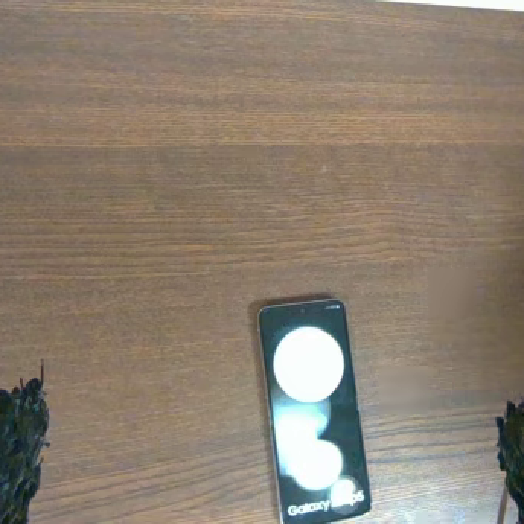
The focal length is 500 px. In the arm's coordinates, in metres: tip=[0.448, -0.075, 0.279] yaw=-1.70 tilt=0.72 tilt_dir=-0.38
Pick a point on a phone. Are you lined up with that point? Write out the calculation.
Phone: at (309, 381)
Going straight down, the gripper lands at: (197, 382)
Gap right in the image ≈ 0.086 m
Gap up in the image ≈ 0.000 m
Image right, in the arm's axes = (cos(yaw), sin(yaw)) = (cos(-1.70), sin(-1.70)) = (-0.129, -0.992)
Image up, in the arm's axes = (-sin(yaw), cos(yaw)) = (0.992, -0.129)
Move = gap right × image right + gap up × image up = 0.086 × (-0.129, -0.992) + 0.000 × (0.992, -0.129) = (-0.011, -0.085) m
Target = tip + move = (0.448, -0.075) + (-0.011, -0.085) = (0.437, -0.160) m
Distance to move = √((-0.011)² + (-0.085)²) = 0.086 m
Lined up (within 0.02 m)? 0.086 ≥ 0.02, so no
